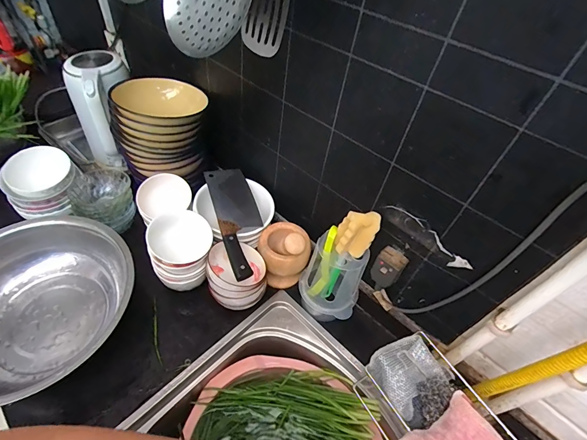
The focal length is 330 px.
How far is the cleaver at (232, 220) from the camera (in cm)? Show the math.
Endpoints: (220, 169), (251, 276)
True size: about 22.3 cm
Size in the image = sqrt((251 - 220)^2 + (276 - 169)^2) = 111 px
Depth = focal length * true size / size in the image = 330 * 22.3 / 111 = 66.3 cm
